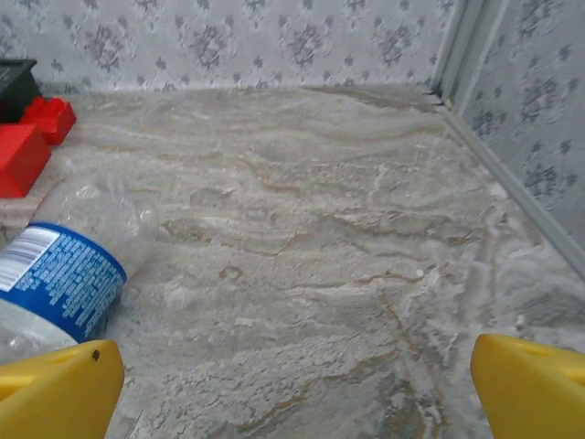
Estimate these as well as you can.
Pixel <357, 94> has a depth from the camera of 41.8 cm.
The estimated depth of pixel <505, 219> from the camera is 27.7 cm.
For pixel <513, 392> versus pixel <105, 205>, closer to the camera is pixel <513, 392>.
Straight-line distance, pixel <357, 94> to pixel <252, 167>: 18.5 cm.
